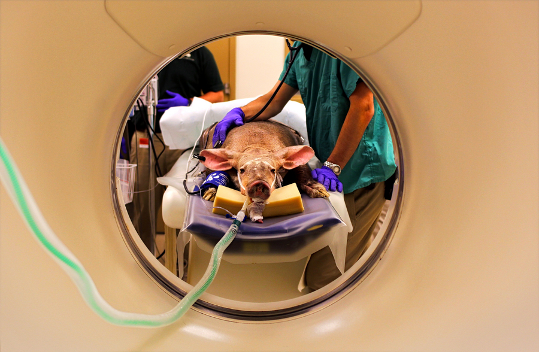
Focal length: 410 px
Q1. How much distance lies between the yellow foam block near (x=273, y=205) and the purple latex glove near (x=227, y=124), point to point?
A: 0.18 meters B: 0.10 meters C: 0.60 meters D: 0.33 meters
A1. C

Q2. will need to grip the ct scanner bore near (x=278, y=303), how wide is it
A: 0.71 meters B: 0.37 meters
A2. A

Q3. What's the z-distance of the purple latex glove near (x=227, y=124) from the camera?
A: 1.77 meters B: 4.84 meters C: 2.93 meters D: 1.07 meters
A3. A

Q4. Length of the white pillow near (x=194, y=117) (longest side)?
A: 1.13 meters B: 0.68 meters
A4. B

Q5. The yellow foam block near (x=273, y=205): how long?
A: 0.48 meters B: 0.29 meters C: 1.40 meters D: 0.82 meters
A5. B

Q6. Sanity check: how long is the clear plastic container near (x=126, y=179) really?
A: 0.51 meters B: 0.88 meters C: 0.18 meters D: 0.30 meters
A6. C

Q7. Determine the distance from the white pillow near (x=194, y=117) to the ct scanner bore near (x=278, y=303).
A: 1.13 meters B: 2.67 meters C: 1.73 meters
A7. A

